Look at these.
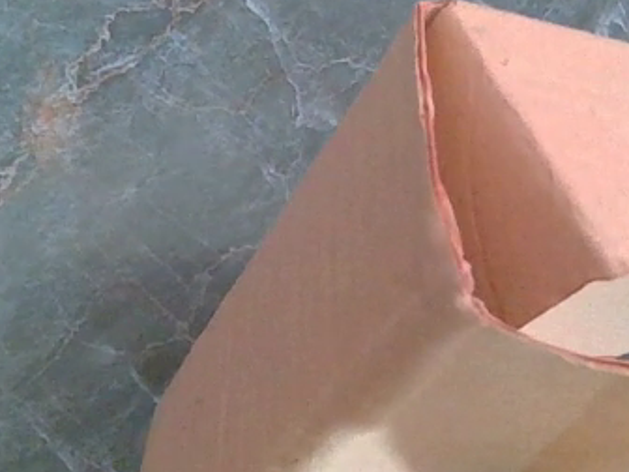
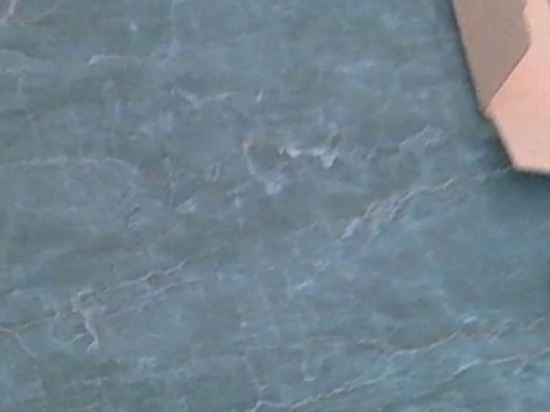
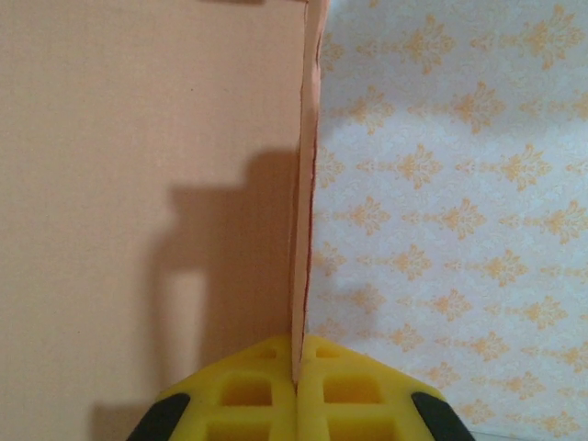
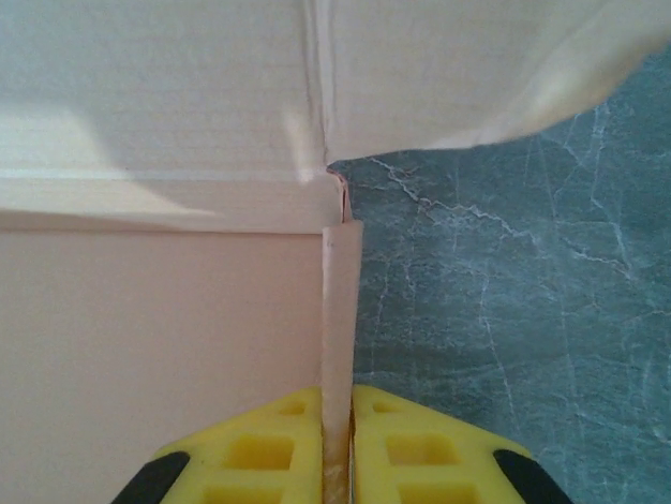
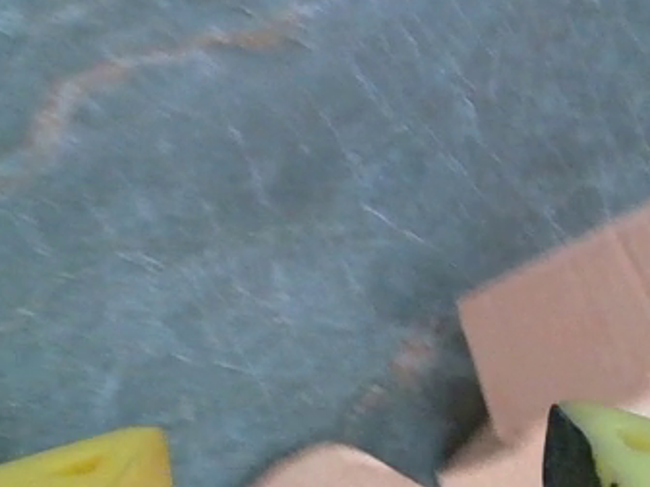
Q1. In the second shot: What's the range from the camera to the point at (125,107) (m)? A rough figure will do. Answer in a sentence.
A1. Measured from the camera, the point at (125,107) is 0.31 metres away.

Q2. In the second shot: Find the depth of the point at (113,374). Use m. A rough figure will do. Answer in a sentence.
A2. The range from the camera to the point at (113,374) is 0.24 metres.

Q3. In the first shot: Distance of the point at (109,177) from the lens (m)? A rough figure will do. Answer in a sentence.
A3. The point at (109,177) is at a depth of 0.15 metres.

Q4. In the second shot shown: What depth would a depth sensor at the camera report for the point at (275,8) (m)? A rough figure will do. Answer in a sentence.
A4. The point at (275,8) has a depth from the camera of 0.35 metres.

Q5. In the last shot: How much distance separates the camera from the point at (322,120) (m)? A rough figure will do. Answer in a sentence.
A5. Measured from the camera, the point at (322,120) is 0.21 metres away.

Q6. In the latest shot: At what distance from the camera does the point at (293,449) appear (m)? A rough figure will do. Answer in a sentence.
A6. Relative to the camera, the point at (293,449) sits at a depth of 0.19 metres.

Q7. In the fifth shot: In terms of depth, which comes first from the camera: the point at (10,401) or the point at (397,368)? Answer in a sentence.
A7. Measured from the camera, the closer of the point at (10,401) and the point at (397,368) is the point at (10,401).

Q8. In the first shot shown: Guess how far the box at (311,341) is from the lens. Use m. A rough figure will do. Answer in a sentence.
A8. The depth at the box at (311,341) is 0.09 metres.

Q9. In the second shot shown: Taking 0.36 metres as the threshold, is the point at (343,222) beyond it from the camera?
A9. no

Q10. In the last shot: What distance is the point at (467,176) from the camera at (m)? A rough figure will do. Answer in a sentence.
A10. The point at (467,176) is at a depth of 0.24 metres.

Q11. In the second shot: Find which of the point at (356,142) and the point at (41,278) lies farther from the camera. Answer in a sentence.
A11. Comparing the point at (41,278) and the point at (356,142), the more distant object is the point at (356,142).

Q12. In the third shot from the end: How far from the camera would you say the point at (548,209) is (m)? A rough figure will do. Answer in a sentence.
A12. The range from the camera to the point at (548,209) is 0.45 metres.

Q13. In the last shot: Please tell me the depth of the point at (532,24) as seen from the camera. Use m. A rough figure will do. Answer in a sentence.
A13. The distance between the lens and the point at (532,24) is 0.26 metres.

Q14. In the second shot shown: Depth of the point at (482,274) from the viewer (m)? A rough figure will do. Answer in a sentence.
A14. The estimated depth of the point at (482,274) from the camera is 0.27 metres.

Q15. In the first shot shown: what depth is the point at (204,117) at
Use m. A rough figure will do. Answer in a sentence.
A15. Seen from the camera, the point at (204,117) lies at a depth of 0.17 metres.

